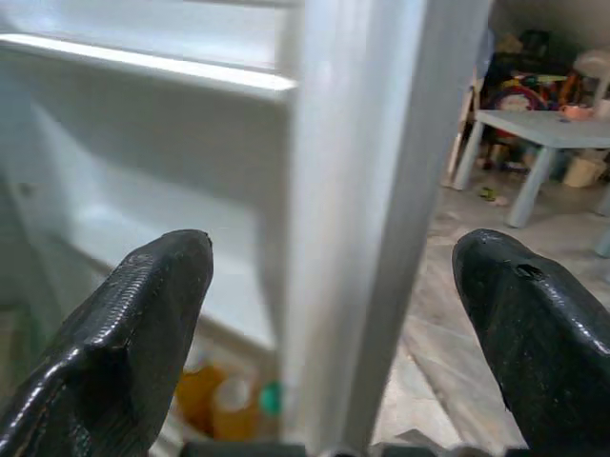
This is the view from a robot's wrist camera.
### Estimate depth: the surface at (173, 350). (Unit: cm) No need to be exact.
It's 8cm away.

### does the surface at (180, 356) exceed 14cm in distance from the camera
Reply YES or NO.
NO

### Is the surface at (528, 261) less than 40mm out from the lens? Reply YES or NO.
NO

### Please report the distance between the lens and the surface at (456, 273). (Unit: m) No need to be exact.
Close to 0.10m.

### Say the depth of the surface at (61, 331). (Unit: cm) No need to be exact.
About 6cm.

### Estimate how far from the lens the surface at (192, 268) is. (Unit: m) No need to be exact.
0.09m.

